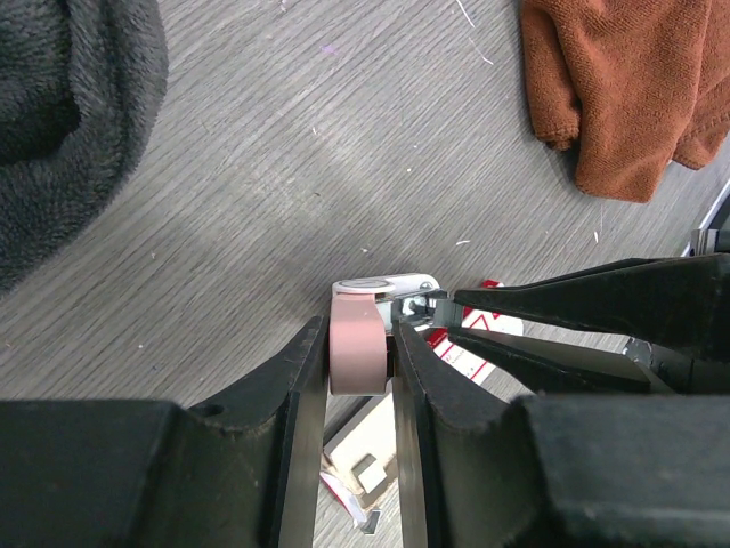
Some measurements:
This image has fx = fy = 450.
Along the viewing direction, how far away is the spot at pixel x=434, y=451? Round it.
6 cm
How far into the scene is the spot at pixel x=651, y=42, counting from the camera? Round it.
23 cm
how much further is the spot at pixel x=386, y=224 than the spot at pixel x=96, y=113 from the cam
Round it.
12 cm
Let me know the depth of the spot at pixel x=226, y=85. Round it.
16 cm
